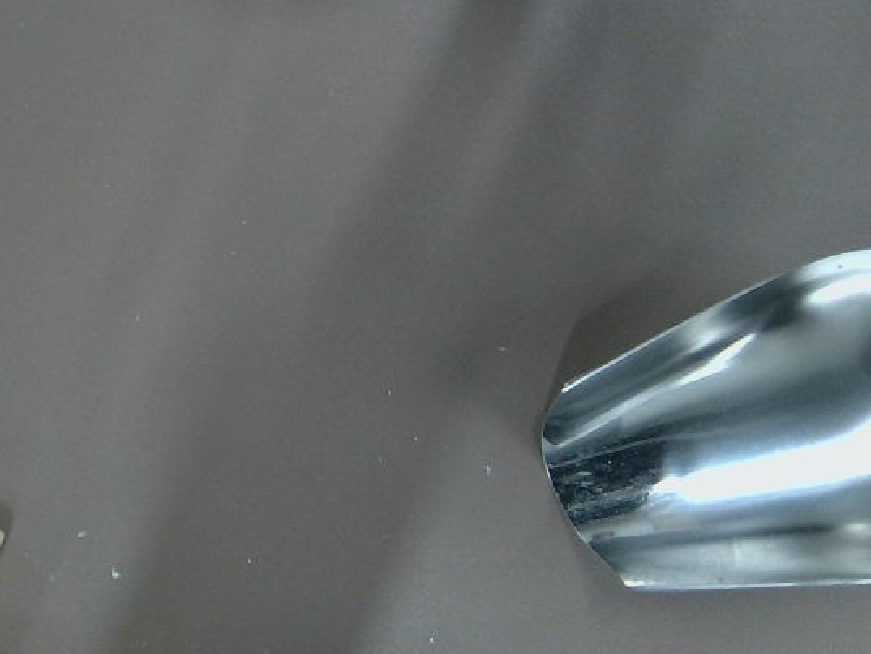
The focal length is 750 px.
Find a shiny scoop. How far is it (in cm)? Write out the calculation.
Pixel: (706, 455)
Edges: (706, 310), (706, 588)
Size in pixels = 588 − 310 = 278 px
Actual size ≈ 9.0 cm
Depth = focal length × actual size ÷ size in pixels = 750 × 9.0 ÷ 278 = 24.3 cm
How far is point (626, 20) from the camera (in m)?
0.27
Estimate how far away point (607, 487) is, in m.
0.25
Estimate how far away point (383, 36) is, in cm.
27.9
